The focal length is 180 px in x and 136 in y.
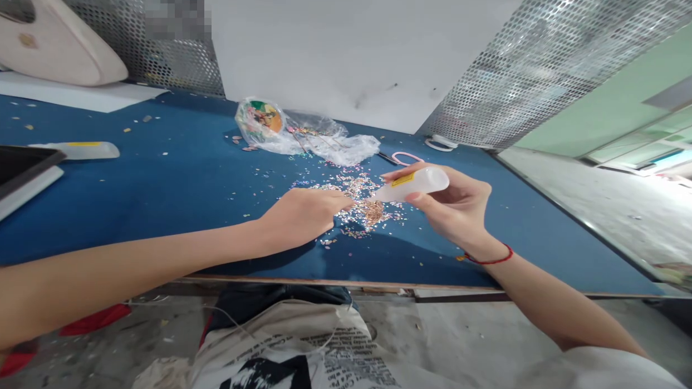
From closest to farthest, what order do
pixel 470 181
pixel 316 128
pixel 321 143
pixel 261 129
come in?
pixel 470 181, pixel 261 129, pixel 321 143, pixel 316 128

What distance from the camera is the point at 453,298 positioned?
1165 millimetres

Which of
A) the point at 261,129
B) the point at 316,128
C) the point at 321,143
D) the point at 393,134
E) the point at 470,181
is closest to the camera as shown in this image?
the point at 470,181

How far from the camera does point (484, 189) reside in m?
0.18

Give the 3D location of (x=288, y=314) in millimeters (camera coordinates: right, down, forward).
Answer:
(-107, 296, 309)

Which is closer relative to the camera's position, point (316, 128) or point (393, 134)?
point (316, 128)

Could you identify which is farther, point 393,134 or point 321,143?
point 393,134

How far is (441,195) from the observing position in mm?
211

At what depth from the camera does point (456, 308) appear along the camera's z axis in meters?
1.13

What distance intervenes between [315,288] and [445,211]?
1.265 feet

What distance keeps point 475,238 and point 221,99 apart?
72.8cm

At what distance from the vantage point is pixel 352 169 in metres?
0.38

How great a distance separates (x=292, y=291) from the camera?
0.38 metres

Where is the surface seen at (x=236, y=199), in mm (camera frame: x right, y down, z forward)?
(-160, 10, 240)

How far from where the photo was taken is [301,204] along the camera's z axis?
0.17 m

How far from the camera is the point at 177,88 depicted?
0.46 meters

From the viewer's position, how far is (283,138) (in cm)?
38.6

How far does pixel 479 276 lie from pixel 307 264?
0.24m

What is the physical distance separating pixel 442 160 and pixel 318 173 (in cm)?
40.4

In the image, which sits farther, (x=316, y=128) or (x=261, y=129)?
(x=316, y=128)

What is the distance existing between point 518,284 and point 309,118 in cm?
59.2

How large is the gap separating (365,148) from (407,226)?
23.4 centimetres

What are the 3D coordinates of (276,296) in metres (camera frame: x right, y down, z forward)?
(-0.145, 0.284, 0.347)
